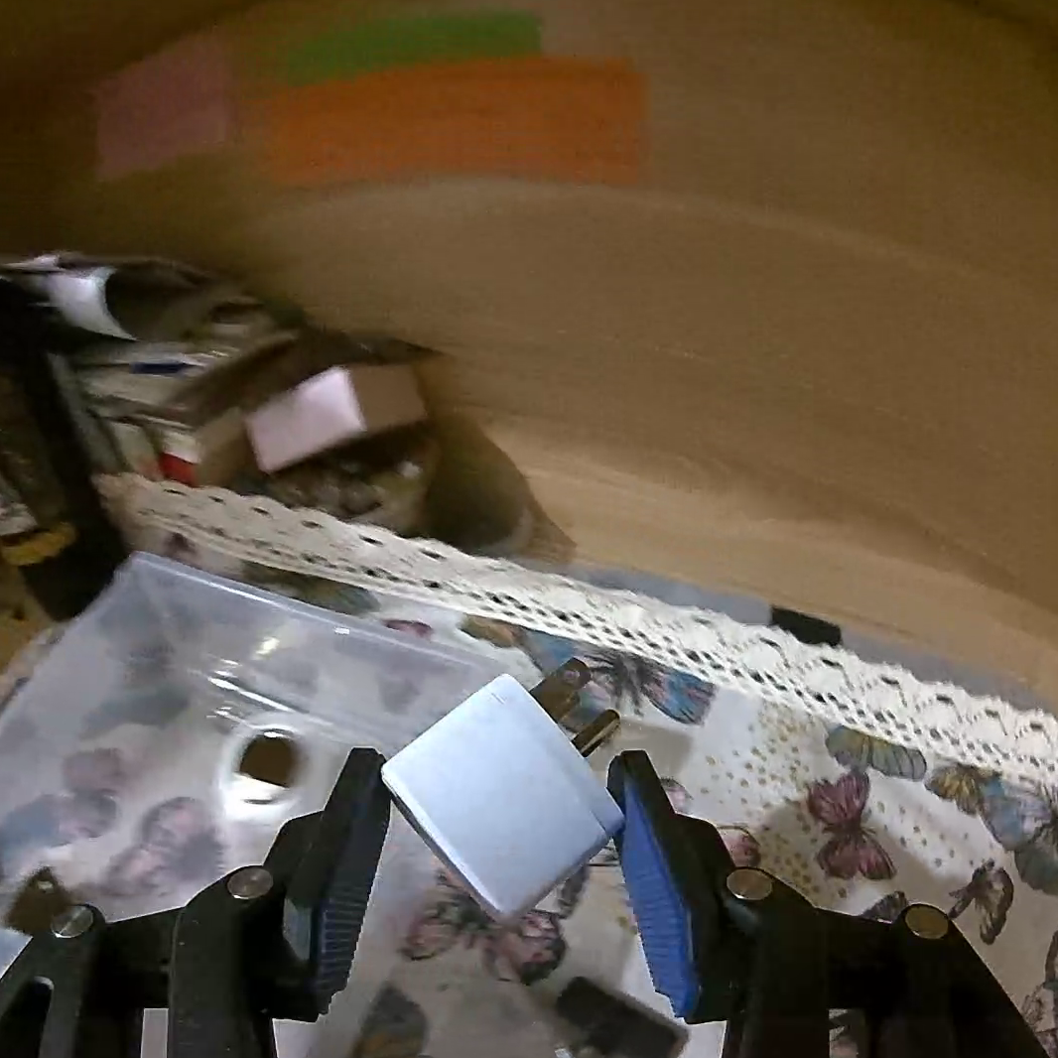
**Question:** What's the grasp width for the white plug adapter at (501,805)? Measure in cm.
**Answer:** 3.1 cm

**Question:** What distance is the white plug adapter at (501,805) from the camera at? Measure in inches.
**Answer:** 4.1 in

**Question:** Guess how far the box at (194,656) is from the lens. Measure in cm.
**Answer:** 26.2 cm

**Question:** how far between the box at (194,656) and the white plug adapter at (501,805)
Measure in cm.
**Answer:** 21.2 cm

